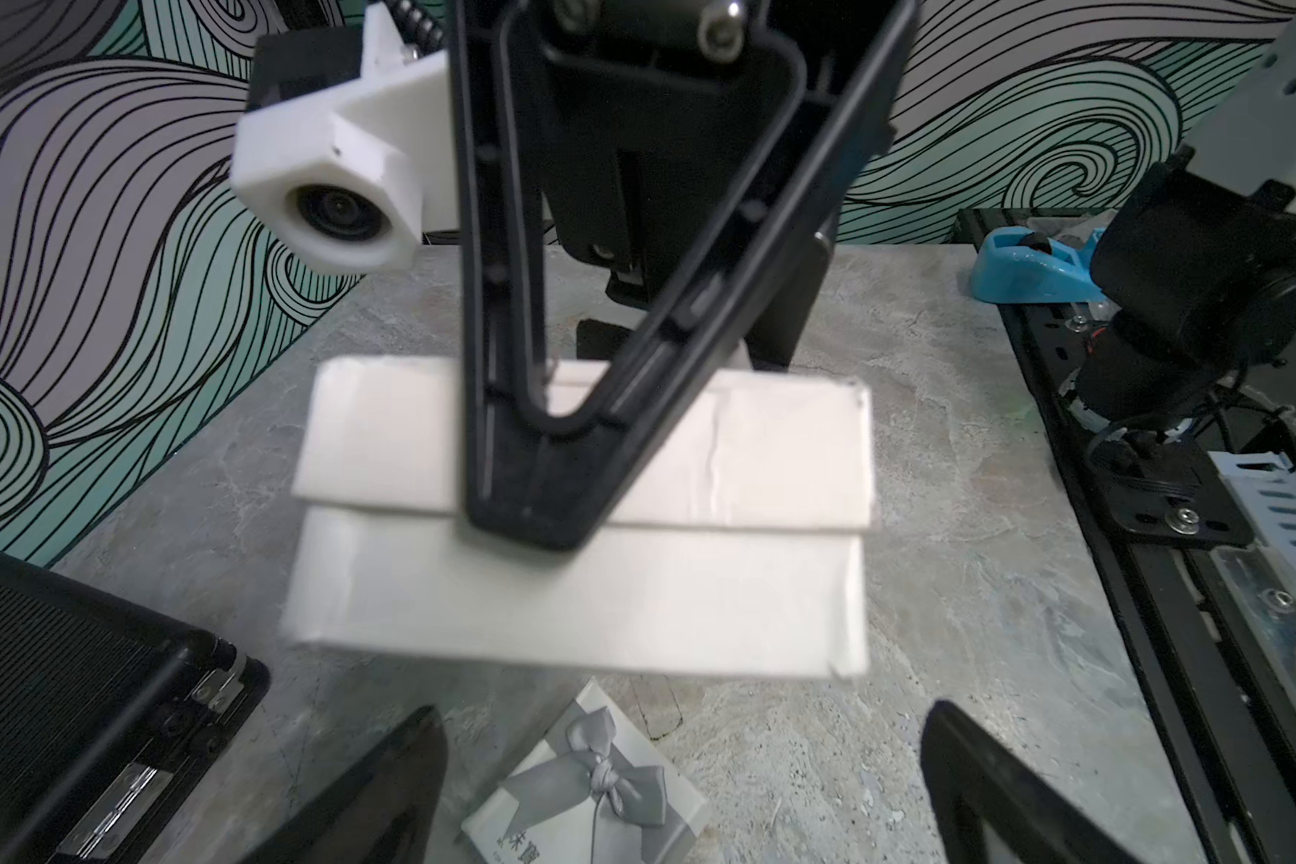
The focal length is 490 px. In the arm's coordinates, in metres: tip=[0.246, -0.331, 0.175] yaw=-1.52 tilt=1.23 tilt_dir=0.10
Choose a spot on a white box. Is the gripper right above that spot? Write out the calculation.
White box: at (578, 600)
Spot straight below the gripper: (684, 716)
Gap right in the picture: about -0.006 m
Gap up in the picture: about -0.003 m
Picture right, in the arm's axes = (cos(yaw), sin(yaw)) = (cos(-1.52), sin(-1.52)) = (0.051, -0.999)
Picture up, in the arm's axes = (-sin(yaw), cos(yaw)) = (0.999, 0.051)
Move = gap right * picture right + gap up * picture up = -0.006 * (0.051, -0.999) + (-0.003) * (0.999, 0.051) = (-0.003, 0.006) m
Goal = tip + move = (0.246, -0.331) + (-0.003, 0.006) = (0.243, -0.325) m
Distance to move = sqrt((-0.003)^2 + 0.006^2) = 0.007 m
Lined up (within 0.02 m)? 0.007 < 0.02, so yes
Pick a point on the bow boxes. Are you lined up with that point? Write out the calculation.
Bow boxes: at (593, 788)
Spot straight below the gripper: (684, 716)
Gap right in the picture: about -0.056 m
Gap up in the picture: about 0.012 m (measured in the arm's xy plane; from this camera angle, the point appears below the landing spot)
Picture right, in the arm's axes = (cos(yaw), sin(yaw)) = (cos(-1.52), sin(-1.52)) = (0.051, -0.999)
Picture up, in the arm's axes = (-sin(yaw), cos(yaw)) = (0.999, 0.051)
Move = gap right * picture right + gap up * picture up = -0.056 * (0.051, -0.999) + 0.012 * (0.999, 0.051) = (0.009, 0.057) m
Goal = tip + move = (0.246, -0.331) + (0.009, 0.057) = (0.255, -0.274) m
Distance to move = sqrt(0.009^2 + 0.057^2) = 0.058 m
Lined up (within 0.02 m)? 0.058 >= 0.02, so no
